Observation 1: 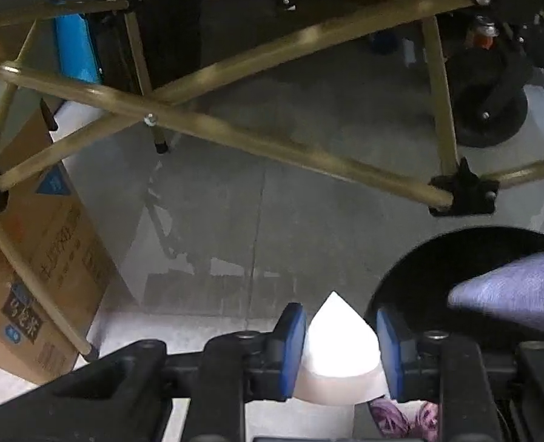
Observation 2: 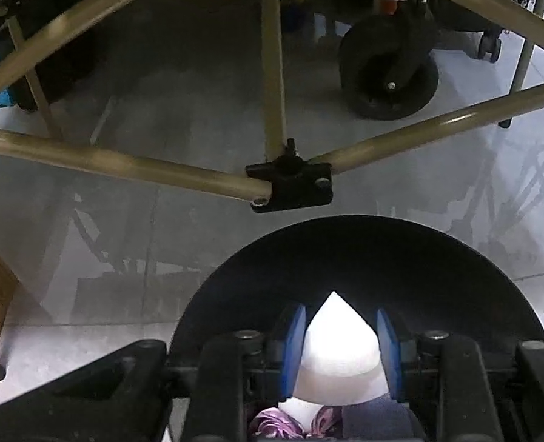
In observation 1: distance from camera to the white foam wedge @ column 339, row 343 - 0.13 meters.
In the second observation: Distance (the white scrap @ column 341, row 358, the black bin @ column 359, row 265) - 0.18 meters.
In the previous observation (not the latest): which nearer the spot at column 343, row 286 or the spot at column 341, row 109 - The spot at column 343, row 286.
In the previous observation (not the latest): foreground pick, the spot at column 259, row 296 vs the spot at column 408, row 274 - The spot at column 408, row 274.
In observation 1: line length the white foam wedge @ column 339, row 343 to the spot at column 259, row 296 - 0.51 meters.
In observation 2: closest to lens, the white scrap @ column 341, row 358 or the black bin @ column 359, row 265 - The white scrap.
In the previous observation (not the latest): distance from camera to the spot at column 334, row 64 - 1.02 meters.
